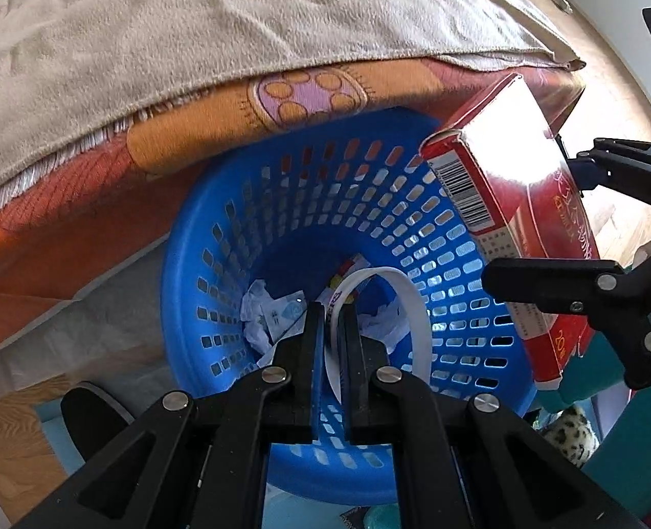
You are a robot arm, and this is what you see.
Prompt: Guess how far the blue basket at (205, 268) is from the lens. Give it in cm. Digits only.
Response: 18.7

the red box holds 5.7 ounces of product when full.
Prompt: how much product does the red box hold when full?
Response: it holds 5.7 ounces when full.

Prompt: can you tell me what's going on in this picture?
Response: black gripper jaws are holding a looped white strip over a blue plastic basket with crumpled trash in it, while another black gripper is by a red box on the right and orange patterned fabric hangs at the top.

Prompt: The curled white strip at (411, 298) to the blue basket at (205, 268), how far? Give it in cm. Digits only.
Response: 12.4

Prompt: Based on this photo, what's the distance between the spot at (148, 159) and the spot at (409, 398)? Give it in cm. Digits only.
Response: 11.9

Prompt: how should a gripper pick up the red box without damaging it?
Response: grip it gently across two opposite sides so the cardboard doesn't get crushed.

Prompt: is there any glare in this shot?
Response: yes, there's a bright washed-out reflection on the shiny red box.

